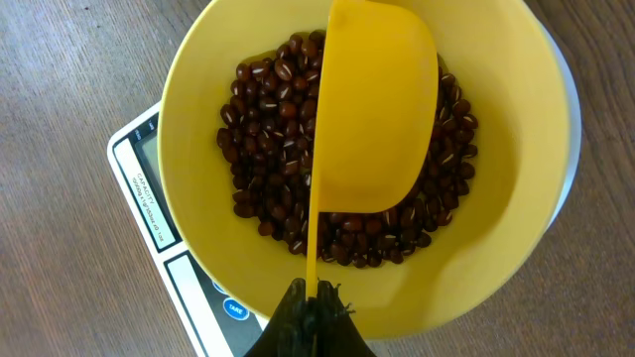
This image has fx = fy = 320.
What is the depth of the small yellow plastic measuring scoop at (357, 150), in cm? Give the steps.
Physical size: about 3.6 cm
Endpoints: (314, 146), (424, 157)
Size in pixels = sqrt((424 - 314)^2 + (157 - 146)^2) = 111 px
Distance from the camera = focal length * physical size / size in pixels = 320 * 3.6 / 111 = 10.4 cm
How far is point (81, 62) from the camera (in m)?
0.206
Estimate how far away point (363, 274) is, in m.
0.123
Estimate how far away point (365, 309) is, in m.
0.107
